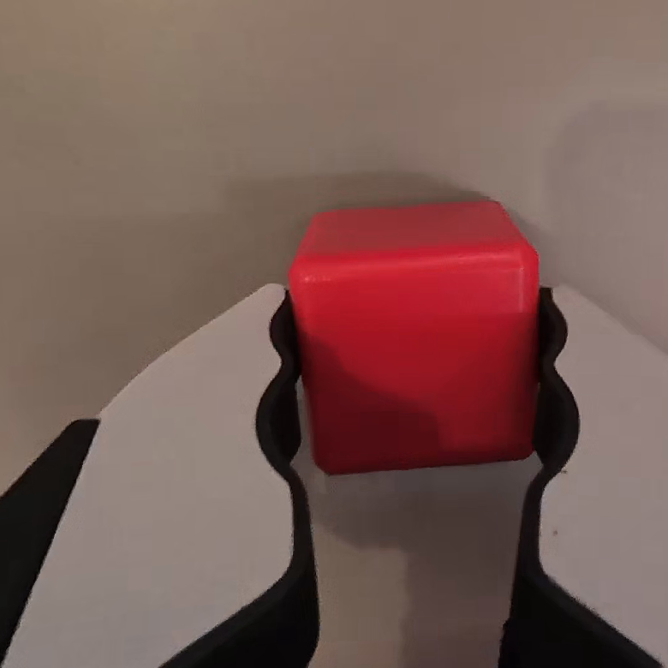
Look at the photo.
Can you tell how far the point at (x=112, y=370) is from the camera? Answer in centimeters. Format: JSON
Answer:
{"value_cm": 16.9}
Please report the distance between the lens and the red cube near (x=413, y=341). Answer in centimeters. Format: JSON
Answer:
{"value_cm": 11.6}
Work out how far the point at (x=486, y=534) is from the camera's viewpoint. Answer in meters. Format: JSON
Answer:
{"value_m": 0.179}
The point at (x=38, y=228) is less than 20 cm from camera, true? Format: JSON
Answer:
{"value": true}
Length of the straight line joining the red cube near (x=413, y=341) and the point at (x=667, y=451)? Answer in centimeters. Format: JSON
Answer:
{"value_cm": 4.6}
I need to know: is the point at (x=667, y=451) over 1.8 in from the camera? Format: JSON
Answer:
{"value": true}
